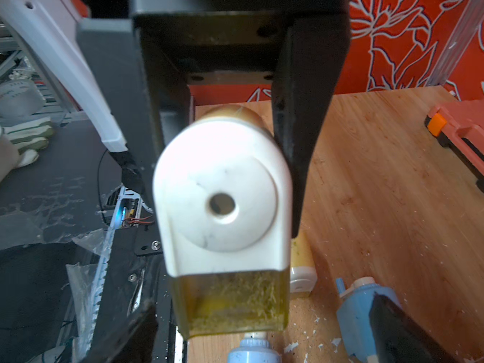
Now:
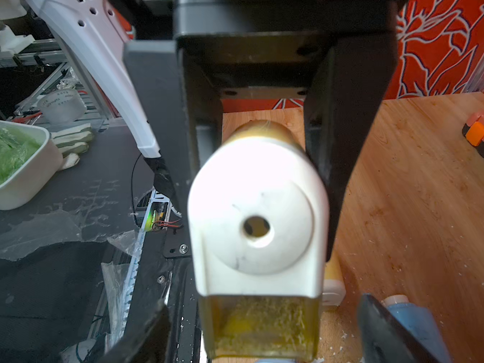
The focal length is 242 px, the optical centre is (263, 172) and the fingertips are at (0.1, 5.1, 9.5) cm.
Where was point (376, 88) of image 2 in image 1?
[332, 68]
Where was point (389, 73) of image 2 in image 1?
[343, 53]
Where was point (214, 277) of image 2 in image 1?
[183, 257]
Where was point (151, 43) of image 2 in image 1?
[106, 22]
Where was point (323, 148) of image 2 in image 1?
[286, 128]
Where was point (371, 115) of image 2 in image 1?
[329, 94]
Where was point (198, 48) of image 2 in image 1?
[157, 29]
